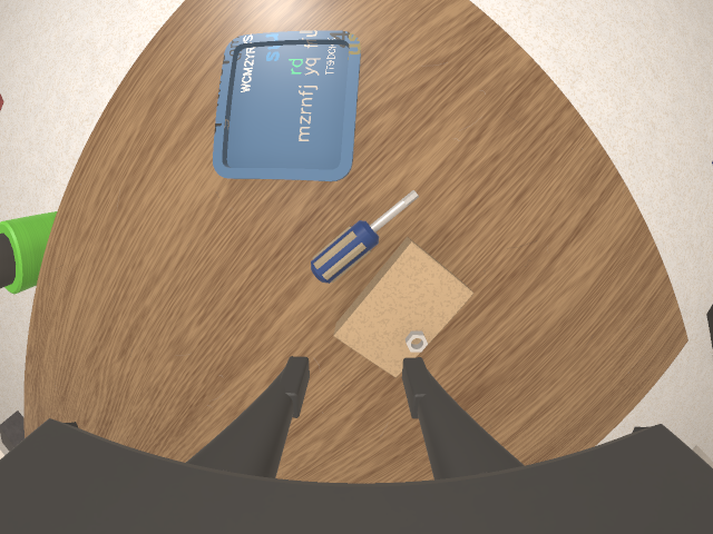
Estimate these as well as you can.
nearer the camera, the box at pixel x=401, y=307 or pixel x=501, y=346: The box at pixel x=401, y=307.
distance to pixel x=574, y=346 minus distance to the screwdriver at pixel x=353, y=245: 3.7cm.
the nut at pixel x=419, y=345 z distance from camera: 20.8cm.
deeper of pixel x=660, y=139 and the tray at pixel x=287, y=106: Pixel x=660, y=139.
measured depth of pixel x=124, y=404: 26.9cm.
distance camera to pixel x=212, y=367: 24.9cm.
viewer distance to pixel x=274, y=320: 23.6cm.
lens-to-pixel x=118, y=199 distance: 21.5cm.
